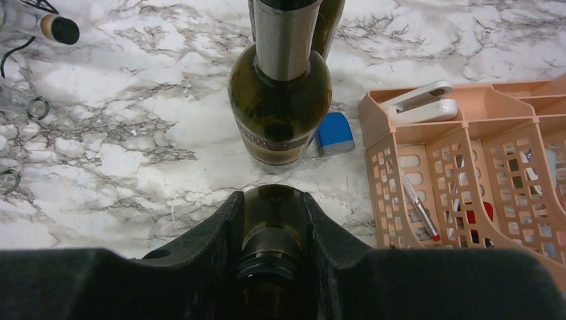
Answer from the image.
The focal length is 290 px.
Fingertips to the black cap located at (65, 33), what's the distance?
34.6 centimeters
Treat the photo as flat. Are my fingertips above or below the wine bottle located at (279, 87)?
below
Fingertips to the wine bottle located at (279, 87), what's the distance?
6.5 centimeters
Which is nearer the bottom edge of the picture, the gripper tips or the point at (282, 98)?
the gripper tips
